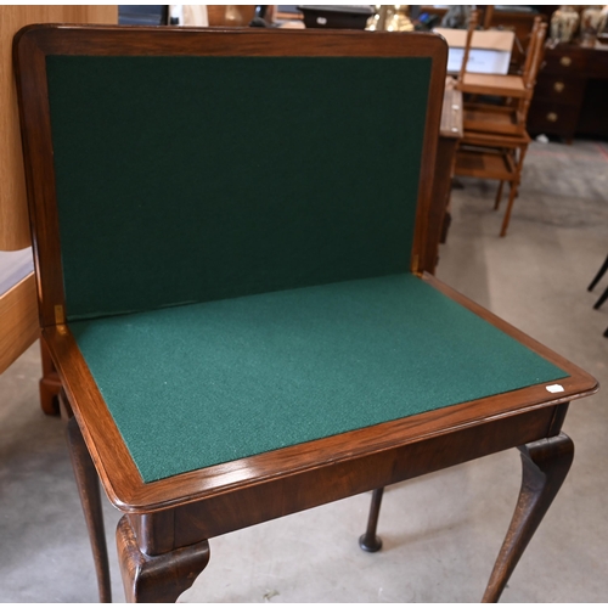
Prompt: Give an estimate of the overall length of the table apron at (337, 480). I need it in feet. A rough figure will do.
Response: 2 feet.

